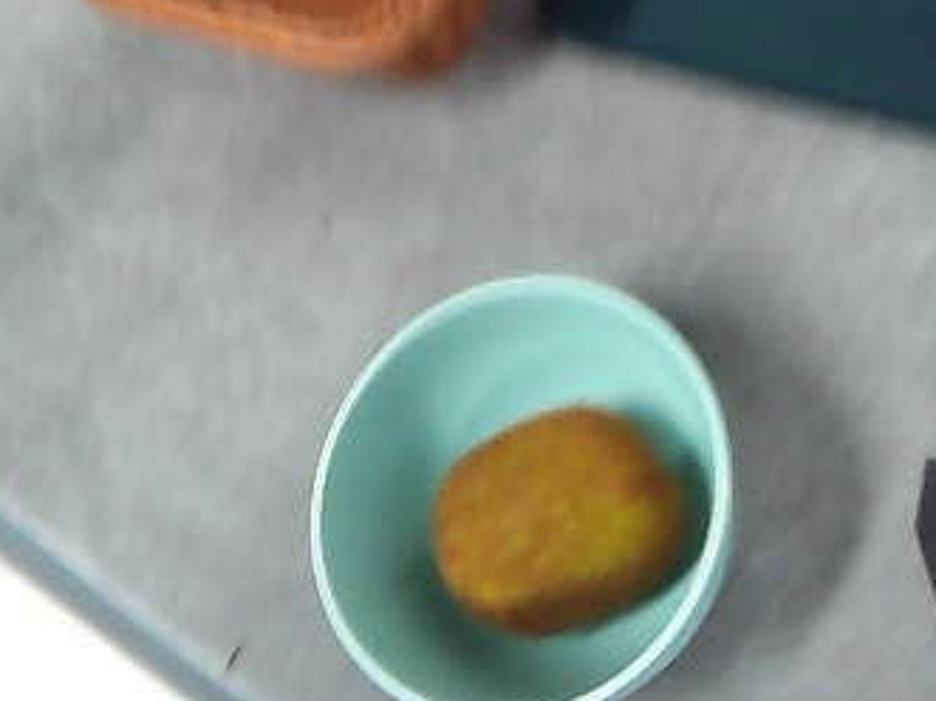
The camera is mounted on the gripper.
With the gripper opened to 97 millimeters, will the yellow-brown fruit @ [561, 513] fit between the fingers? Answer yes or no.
Yes.
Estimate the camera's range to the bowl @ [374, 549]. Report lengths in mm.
366 millimeters.
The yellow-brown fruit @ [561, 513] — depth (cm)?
33.8 centimeters.
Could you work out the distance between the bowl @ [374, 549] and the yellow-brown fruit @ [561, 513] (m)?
0.061 meters.
